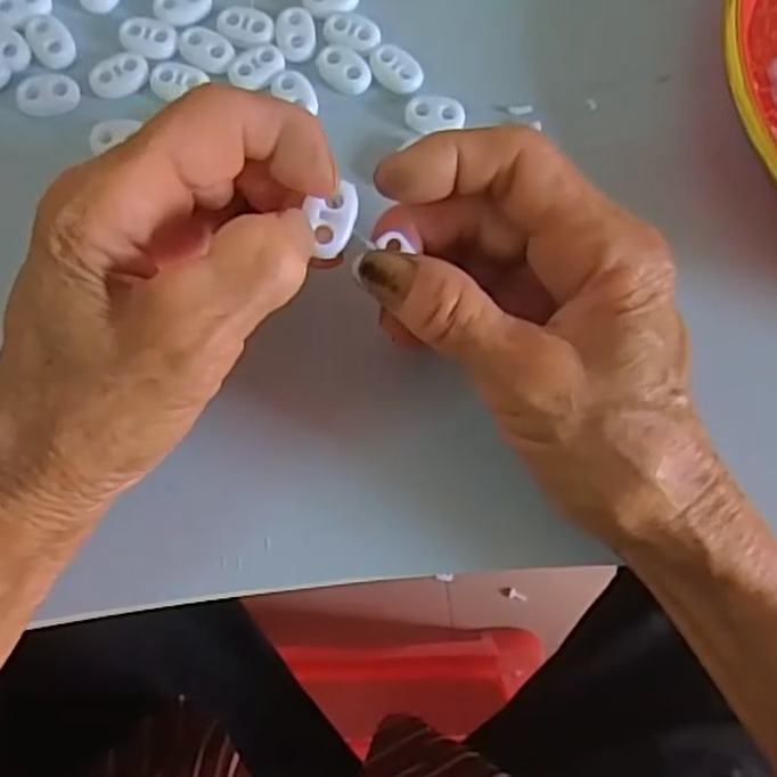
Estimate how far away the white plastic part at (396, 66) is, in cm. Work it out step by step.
Edge pixels: (374, 48), (416, 90)
Physical span ≈ 2.2 cm
Apparent span = √((416 − 374)² + (90 − 48)²) = 59 px
Focal length ≈ 790 px
Distance from the camera = focal length × physical span / apparent span = 790 × 2.2 / 59 = 29.5 cm
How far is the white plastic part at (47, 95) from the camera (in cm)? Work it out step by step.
Edge pixels: (15, 95), (80, 95)
Physical span ≈ 2.4 cm
Apparent span = 80 − 15 = 65 px
Distance from the camera = focal length × physical span / apparent span = 790 × 2.4 / 65 = 29.2 cm
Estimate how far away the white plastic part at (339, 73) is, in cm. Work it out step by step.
Edge pixels: (320, 51), (367, 88)
Physical span ≈ 2.3 cm
Apparent span = √((367 − 320)² + (88 − 51)²) = 60 px
Distance from the camera = focal length × physical span / apparent span = 790 × 2.3 / 60 = 30.3 cm
